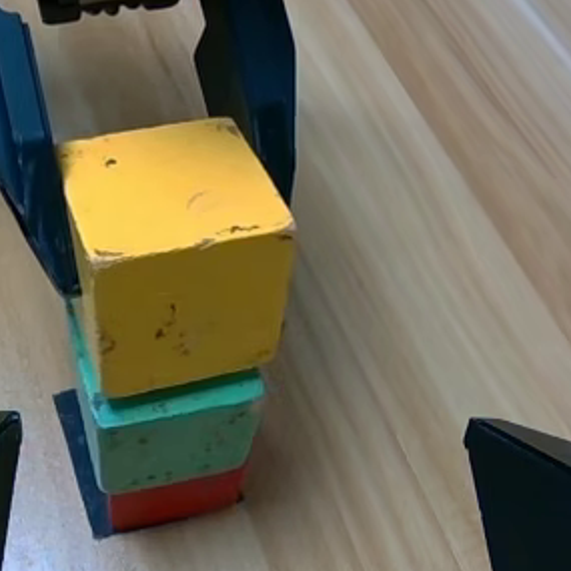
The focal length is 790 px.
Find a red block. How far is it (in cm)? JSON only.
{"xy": [179, 497], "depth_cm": 22.7}
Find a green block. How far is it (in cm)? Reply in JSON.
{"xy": [171, 429], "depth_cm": 19.0}
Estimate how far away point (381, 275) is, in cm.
29.1
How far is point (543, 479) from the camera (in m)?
0.107
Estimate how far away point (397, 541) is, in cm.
24.1
